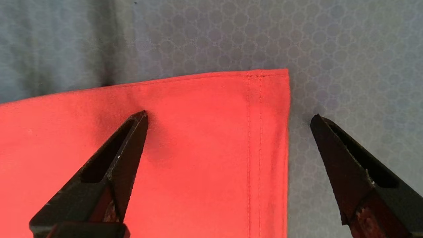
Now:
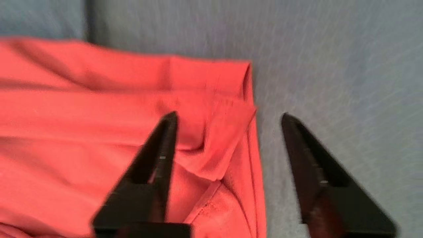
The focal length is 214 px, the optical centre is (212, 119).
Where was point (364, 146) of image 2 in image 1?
out of view
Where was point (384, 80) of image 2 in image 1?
out of view
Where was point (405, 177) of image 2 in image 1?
out of view
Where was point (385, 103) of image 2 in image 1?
out of view
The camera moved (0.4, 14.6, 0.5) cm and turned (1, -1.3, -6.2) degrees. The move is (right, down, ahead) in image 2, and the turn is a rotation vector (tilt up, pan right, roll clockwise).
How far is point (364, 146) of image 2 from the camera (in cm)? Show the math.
Match in image 1: out of view, so can't triangulate
Estimated depth ≈ 15.0 cm
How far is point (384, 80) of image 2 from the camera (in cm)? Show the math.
Match in image 1: out of view, so can't triangulate
Estimated depth ≈ 13.9 cm
